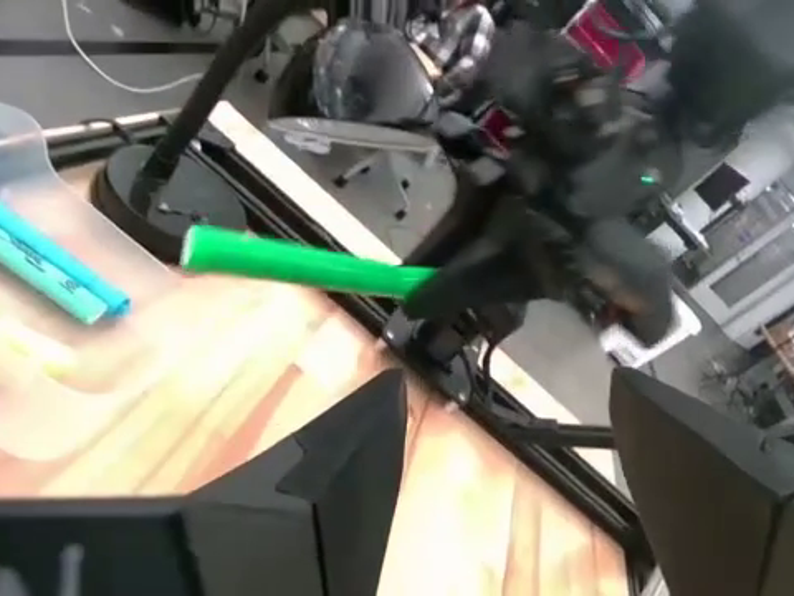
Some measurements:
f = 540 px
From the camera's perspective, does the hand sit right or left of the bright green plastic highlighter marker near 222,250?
Right

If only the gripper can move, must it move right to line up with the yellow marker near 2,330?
No

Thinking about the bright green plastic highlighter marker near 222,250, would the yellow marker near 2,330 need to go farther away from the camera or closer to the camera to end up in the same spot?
Closer

